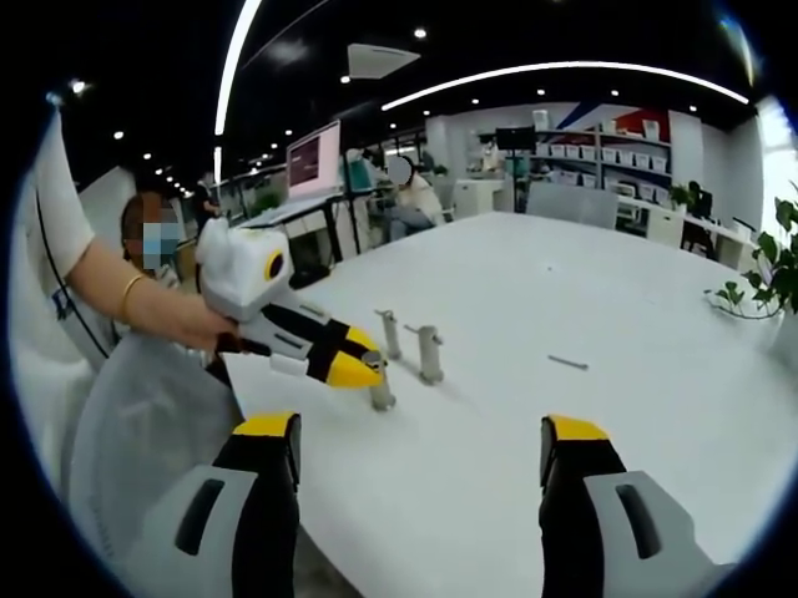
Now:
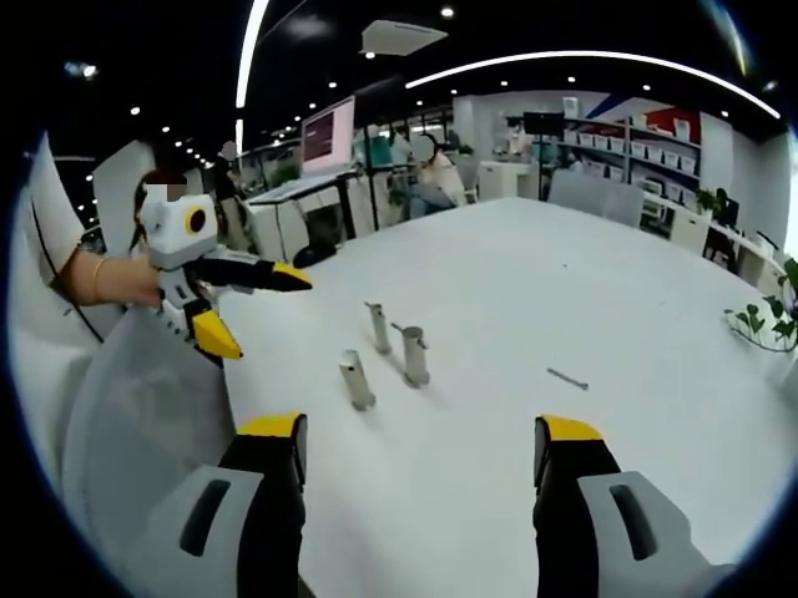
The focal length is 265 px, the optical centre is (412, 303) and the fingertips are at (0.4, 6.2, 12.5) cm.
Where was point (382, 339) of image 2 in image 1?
[393, 345]
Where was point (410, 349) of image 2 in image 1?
[425, 348]
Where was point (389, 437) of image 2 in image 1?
[407, 434]
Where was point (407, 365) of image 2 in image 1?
[422, 364]
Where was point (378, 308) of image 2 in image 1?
[389, 314]
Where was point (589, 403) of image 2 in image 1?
[590, 381]
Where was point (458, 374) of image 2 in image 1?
[468, 369]
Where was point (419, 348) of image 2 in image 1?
[434, 345]
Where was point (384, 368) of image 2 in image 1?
[399, 369]
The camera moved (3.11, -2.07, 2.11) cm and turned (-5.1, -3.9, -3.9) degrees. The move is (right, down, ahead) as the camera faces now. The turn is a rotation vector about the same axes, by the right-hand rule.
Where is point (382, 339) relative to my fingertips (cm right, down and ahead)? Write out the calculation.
Match in image 1: (393, 345)
Lens distortion: small
With the camera's turn undone = (393, 345) rotated by (5.1, 3.9, 3.9) degrees = (409, 320)
Shift in x = 409 − 382 = 27 px
Pixels from centre = 409 − 412 = -3 px
Depth = (focal length × move right − pixels from centre × move ahead) ÷ shift = (265 × 3.11 − (-3) × 2.11) ÷ 27 = (824.15 − (-6.33)) ÷ 27 = 830.48 ÷ 27 = 30.8 cm
Right of the camera = (x − centre x) × depth ÷ focal length = (382 − 412) × 30.8 ÷ 265 = -3.5 cm
Down from the camera = (y − centre y) × depth ÷ focal length = (339 − 303) × 30.8 ÷ 265 = 4.2 cm
From the fingertips = (right, down, depth) − fingertips = (-3.5, 4.2, 30.8) − (0.4, 6.2, 12.5) = (-3.9, -2.0, 18.3) cm
Between the fingers? no
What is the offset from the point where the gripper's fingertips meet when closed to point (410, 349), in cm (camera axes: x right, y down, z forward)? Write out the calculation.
Match in image 1: (425, 348)
Lens distortion: small
With the camera's turn undone = (425, 348) rotated by (5.1, 3.9, 3.9) degrees = (441, 326)
Shift in x = 441 − 410 = 31 px
Pixels from centre = 441 − 412 = 29 px
Depth = (focal length × move right − pixels from centre × move ahead) ÷ shift = (265 × 3.11 − 29 × 2.11) ÷ 31 = (824.15 − 61.19) ÷ 31 = 762.96 ÷ 31 = 24.6 cm
Right of the camera = (x − centre x) × depth ÷ focal length = (410 − 412) × 24.6 ÷ 265 = -0.2 cm
Down from the camera = (y − centre y) × depth ÷ focal length = (349 − 303) × 24.6 ÷ 265 = 4.3 cm
From the fingertips = (right, down, depth) − fingertips = (-0.2, 4.3, 24.6) − (0.4, 6.2, 12.5) = (-0.6, -1.9, 12.1) cm
Between the fingers? no
